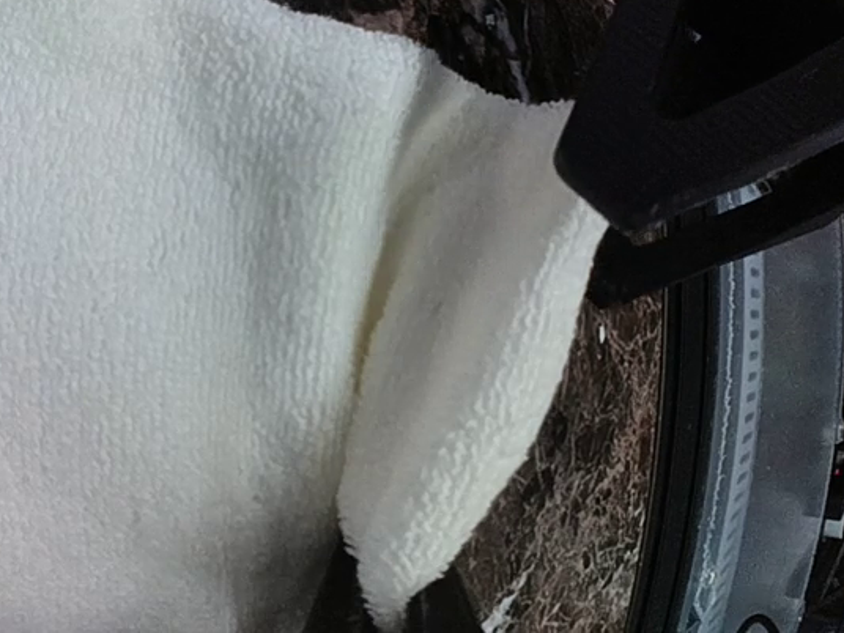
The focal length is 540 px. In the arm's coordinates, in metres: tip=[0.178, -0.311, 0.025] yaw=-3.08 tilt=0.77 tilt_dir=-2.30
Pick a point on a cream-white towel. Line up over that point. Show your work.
Cream-white towel: pixel (236, 274)
Going straight down, the gripper lands at: (381, 537)
Error right in the picture ≈ -0.028 m
Error up in the picture ≈ 0.050 m
Picture right, in the arm's axes = (cos(yaw), sin(yaw)) = (cos(-3.08), sin(-3.08)) = (-0.998, -0.062)
Picture up, in the arm's axes = (-sin(yaw), cos(yaw)) = (0.062, -0.998)
Move = error right · picture right + error up · picture up = -0.028 · (-0.998, -0.062) + 0.050 · (0.062, -0.998) = (0.031, -0.048) m
Target = tip + move = (0.178, -0.311) + (0.031, -0.048) = (0.209, -0.359) m
Length of the move = √(0.031² + (-0.048)²) = 0.057 m
Lined up before the move (within 0.02 m)? 0.057 ≥ 0.02, so no
